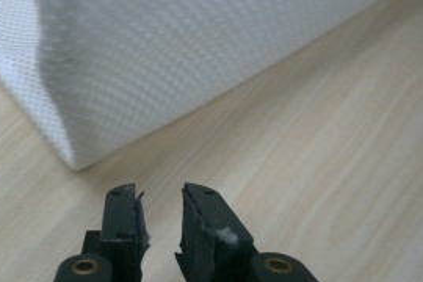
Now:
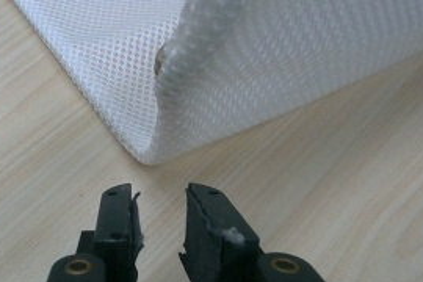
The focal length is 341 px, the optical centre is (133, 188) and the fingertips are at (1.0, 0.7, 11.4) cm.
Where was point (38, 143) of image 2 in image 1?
out of view
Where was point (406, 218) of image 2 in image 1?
[338, 204]
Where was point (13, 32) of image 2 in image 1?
out of view
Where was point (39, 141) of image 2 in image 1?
out of view
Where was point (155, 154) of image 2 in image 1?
[77, 157]
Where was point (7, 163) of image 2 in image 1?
out of view
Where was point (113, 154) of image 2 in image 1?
[51, 164]
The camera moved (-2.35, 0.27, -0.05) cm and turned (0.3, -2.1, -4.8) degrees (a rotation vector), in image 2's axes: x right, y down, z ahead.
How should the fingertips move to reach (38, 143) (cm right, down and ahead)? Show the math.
Match in image 1: out of view, so can't triangulate
Depth ≈ 17.9 cm
Right of the camera = (x - centre x) · depth / focal length = (38 - 133) · 17.9 / 341 = -5.0 cm
Down from the camera = (y - centre y) · depth / focal length = (143 - 188) · 17.9 / 341 = -2.4 cm
Offset = (right, down, depth) - fingertips = (-5.0, -2.4, 17.9) - (1.0, 0.7, 11.4) = (-6.0, -3.1, 6.5) cm
If I closed now, would that point be between the fingertips? no
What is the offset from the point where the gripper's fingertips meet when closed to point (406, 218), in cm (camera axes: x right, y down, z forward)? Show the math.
Match in image 1: (338, 204)
Lens distortion: small
With the camera's turn undone = (338, 204) rotated by (-0.3, 2.1, 4.8) degrees = (353, 224)
Shift in x = 353 - 406 = -53 px
Pixels from centre = 353 - 133 = 220 px
Depth = (focal length · move right - pixels from centre · move ahead) / shift = (341 · (-2.35) - 220 · (-0.05)) / (-53) = (-801.35 - (-11)) / (-53) = -790.35 / (-53) = 14.9 cm
Right of the camera ≈ 12.1 cm
Down from the camera ≈ 1.3 cm
Offset = (right, down, depth) - fingertips = (12.1, 1.3, 14.9) - (1.0, 0.7, 11.4) = (11.1, 0.6, 3.5) cm
If I closed now, would that point be between the fingertips? no
